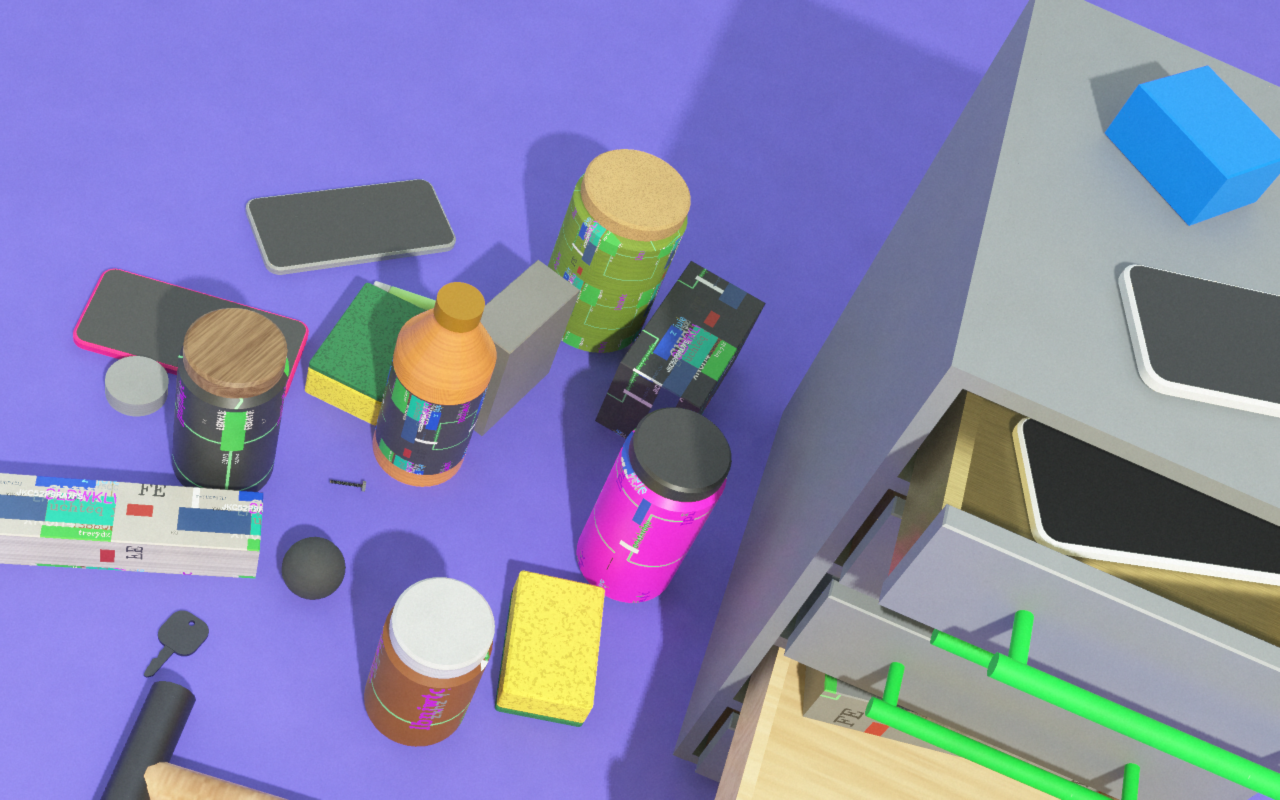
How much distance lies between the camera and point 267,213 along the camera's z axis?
1143mm

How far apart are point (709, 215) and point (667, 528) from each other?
1.329 ft

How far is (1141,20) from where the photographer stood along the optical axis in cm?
164.6

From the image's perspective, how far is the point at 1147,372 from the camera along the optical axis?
0.68 meters

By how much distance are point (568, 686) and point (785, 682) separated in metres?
0.14

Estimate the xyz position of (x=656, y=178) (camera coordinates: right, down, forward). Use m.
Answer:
(0.012, -0.157, 1.083)

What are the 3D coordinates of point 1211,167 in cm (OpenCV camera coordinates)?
(27.8, -11.3, 74.2)

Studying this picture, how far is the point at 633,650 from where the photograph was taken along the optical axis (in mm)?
1019

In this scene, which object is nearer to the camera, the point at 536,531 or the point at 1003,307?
the point at 1003,307

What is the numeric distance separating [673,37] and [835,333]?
45.6 cm

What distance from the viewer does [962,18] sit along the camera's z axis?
155.6 centimetres

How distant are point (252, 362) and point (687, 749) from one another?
1.191 ft

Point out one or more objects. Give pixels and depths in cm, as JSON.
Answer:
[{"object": "key", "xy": [178, 638], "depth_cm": 93.3}, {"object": "box", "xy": [524, 337], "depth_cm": 102.3}]

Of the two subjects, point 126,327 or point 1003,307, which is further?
point 126,327

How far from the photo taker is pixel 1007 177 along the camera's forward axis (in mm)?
747

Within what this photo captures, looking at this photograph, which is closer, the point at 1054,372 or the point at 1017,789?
the point at 1054,372

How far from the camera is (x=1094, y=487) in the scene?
0.74m

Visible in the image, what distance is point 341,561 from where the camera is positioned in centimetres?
96.2
